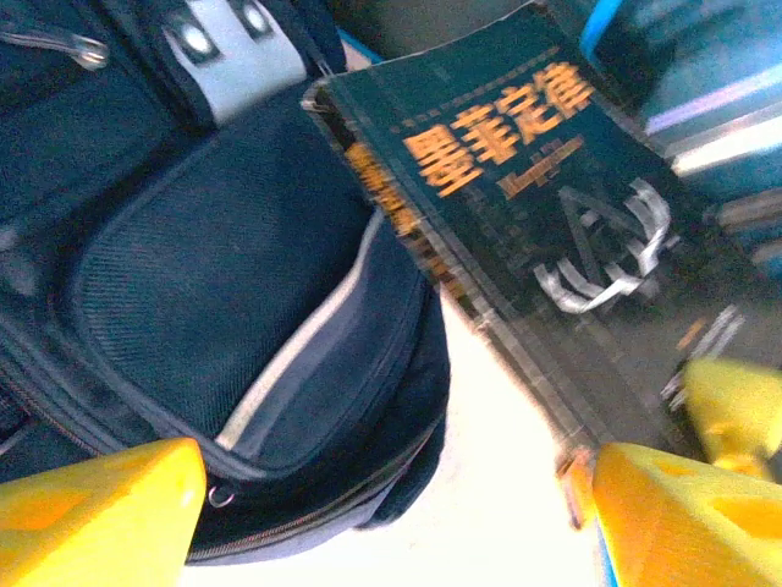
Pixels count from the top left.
the zip at (88, 51) distance along gripper axis: 16.3cm
left/right shift for the zip at (88, 51): 13.8cm to the left
the bag at (208, 286) lateral position vs fingertips: 9.1cm to the left
forward gap from fingertips along the tool axis to the bag at (208, 286): 13.4cm
